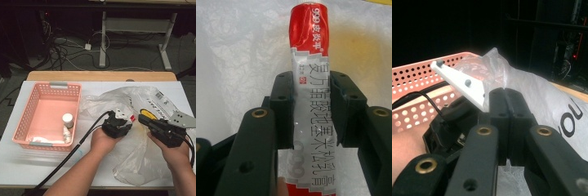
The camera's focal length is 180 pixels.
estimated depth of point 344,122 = 80 millimeters
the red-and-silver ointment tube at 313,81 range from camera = 98 millimeters
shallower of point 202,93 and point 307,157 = point 307,157
